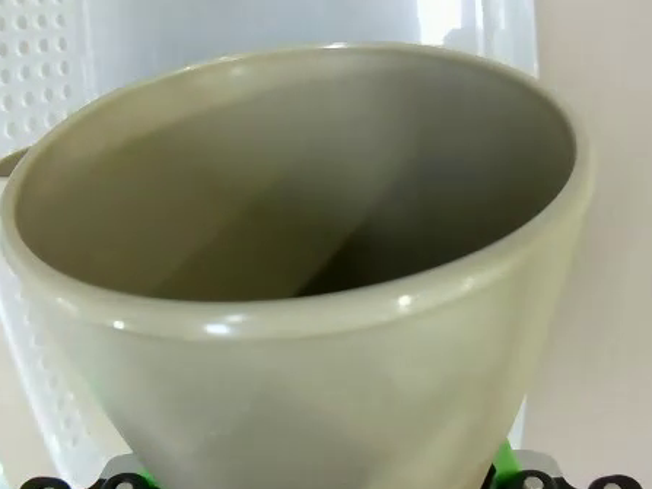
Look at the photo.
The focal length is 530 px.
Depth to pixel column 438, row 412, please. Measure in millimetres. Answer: About 61 millimetres.
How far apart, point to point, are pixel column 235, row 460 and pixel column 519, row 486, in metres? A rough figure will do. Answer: About 0.06 metres.
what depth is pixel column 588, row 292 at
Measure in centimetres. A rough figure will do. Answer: About 20 centimetres.
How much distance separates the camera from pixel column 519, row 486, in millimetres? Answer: About 92 millimetres.
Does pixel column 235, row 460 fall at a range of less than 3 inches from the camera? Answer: Yes.
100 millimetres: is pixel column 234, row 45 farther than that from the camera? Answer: Yes.
